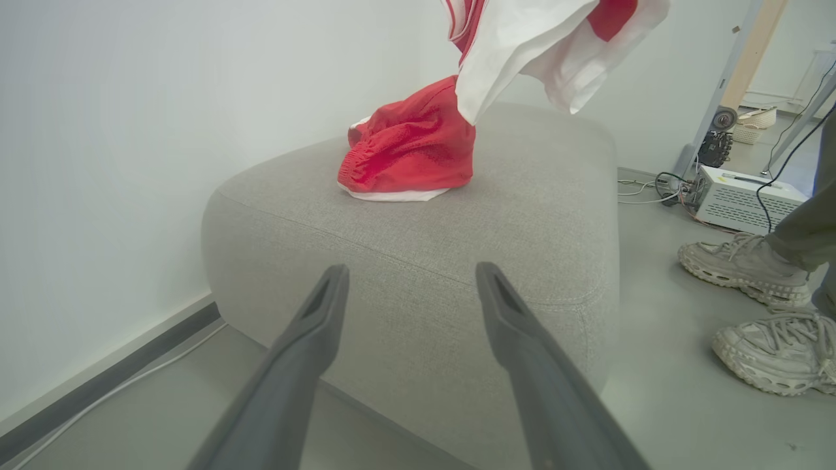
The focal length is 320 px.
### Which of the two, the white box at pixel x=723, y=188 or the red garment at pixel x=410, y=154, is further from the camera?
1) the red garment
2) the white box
2

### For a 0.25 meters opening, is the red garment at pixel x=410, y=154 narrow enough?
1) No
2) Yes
2

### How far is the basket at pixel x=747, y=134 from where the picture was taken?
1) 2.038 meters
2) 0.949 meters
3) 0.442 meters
1

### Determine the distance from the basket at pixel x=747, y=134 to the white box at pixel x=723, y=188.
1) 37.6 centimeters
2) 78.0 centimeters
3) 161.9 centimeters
3

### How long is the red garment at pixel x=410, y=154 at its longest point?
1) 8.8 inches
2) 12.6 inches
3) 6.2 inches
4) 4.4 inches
3

